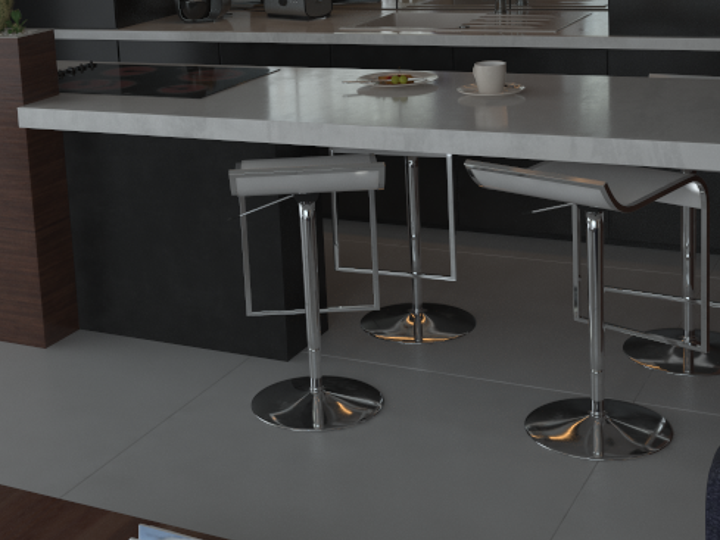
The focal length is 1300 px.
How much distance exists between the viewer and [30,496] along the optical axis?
2.36 meters

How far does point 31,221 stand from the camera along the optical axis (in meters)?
3.85

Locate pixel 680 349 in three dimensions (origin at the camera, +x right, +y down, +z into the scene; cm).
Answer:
(88, 21, 379)

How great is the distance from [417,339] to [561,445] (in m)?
0.77

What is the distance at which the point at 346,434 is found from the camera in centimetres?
337

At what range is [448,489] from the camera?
3096 mm

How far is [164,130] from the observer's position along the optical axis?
352cm

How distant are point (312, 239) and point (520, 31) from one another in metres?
1.68

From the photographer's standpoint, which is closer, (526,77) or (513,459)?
(513,459)

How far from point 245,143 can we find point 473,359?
0.89m

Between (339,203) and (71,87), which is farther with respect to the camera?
(339,203)

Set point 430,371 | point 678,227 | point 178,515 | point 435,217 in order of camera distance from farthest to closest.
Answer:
1. point 435,217
2. point 678,227
3. point 430,371
4. point 178,515

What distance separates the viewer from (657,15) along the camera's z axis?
4.43 meters

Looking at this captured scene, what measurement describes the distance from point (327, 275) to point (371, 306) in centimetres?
90

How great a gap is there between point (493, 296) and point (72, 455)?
5.19 feet

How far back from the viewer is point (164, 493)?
10.2 feet

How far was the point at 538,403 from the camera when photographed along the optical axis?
11.6 ft

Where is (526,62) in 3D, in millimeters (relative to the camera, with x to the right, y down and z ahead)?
(592, -739, 4663)

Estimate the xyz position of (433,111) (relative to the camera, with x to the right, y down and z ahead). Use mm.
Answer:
(193, -414, 3409)

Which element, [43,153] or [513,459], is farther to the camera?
[43,153]

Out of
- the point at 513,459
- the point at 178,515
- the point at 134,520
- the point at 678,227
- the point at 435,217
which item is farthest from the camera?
the point at 435,217

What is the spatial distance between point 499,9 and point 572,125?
211cm

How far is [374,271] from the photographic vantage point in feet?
12.0
